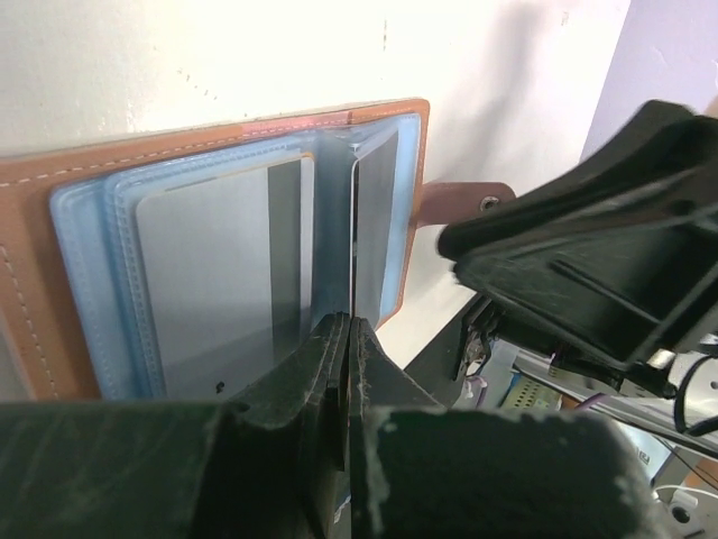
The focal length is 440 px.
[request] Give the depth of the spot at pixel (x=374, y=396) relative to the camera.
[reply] Close to 0.079 metres.
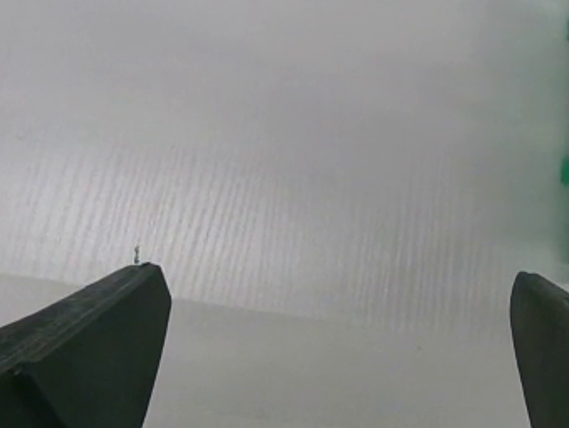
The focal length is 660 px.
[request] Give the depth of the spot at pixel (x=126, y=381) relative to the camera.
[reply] Close to 0.129 metres.
